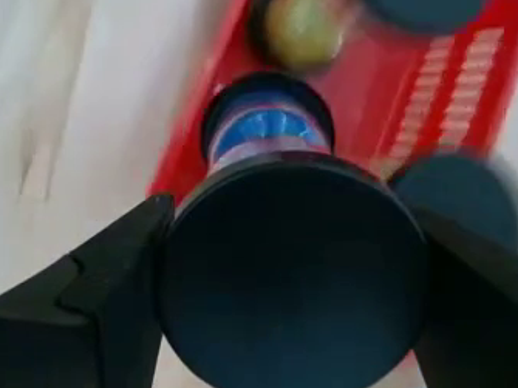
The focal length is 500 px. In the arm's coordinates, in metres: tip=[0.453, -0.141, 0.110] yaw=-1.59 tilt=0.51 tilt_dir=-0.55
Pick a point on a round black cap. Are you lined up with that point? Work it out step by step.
Round black cap: pixel (291, 280)
Spot straight below the gripper: (281, 215)
Offset right in the image ≈ -0.008 m
Offset up in the image ≈ -0.008 m
Image right, in the arm's axes = (cos(yaw), sin(yaw)) = (cos(-1.59), sin(-1.59)) = (-0.019, -1.000)
Image up, in the arm's axes = (-sin(yaw), cos(yaw)) = (1.000, -0.019)
Move = offset right × image right + offset up × image up = -0.008 × (-0.019, -1.000) + (-0.008) × (1.000, -0.019) = (-0.008, 0.008) m
Goal = tip + move = (0.453, -0.141) + (-0.008, 0.008) = (0.445, -0.133) m
Length of the move = √((-0.008)² + 0.008²) = 0.011 m
Lined up (within 0.02 m)? 0.011 < 0.02, so yes
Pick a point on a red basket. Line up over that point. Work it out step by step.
Red basket: pixel (415, 93)
Spot straight below the gripper: (281, 215)
Offset right in the image ≈ 0.112 m
Offset up in the image ≈ 0.047 m
Image right, in the arm's axes = (cos(yaw), sin(yaw)) = (cos(-1.59), sin(-1.59)) = (-0.019, -1.000)
Image up, in the arm's axes = (-sin(yaw), cos(yaw)) = (1.000, -0.019)
Move = offset right × image right + offset up × image up = 0.112 × (-0.019, -1.000) + 0.047 × (1.000, -0.019) = (0.045, -0.113) m
Goal = tip + move = (0.453, -0.141) + (0.045, -0.113) = (0.498, -0.254) m
Length of the move = √(0.045² + (-0.113)²) = 0.122 m
Lined up before moving (within 0.02 m)? 0.122 ≥ 0.02, so no
